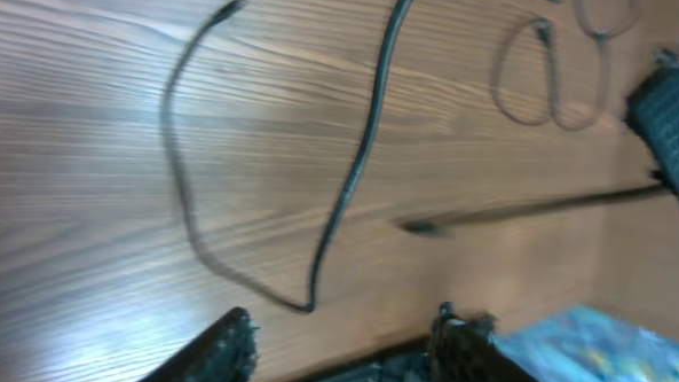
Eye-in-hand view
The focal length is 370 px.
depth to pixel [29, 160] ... 28 centimetres.
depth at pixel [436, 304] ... 55 centimetres.
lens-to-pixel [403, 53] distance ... 44 centimetres.
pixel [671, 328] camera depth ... 74 centimetres.
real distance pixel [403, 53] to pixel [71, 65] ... 33 centimetres.
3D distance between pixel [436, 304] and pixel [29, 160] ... 50 centimetres.
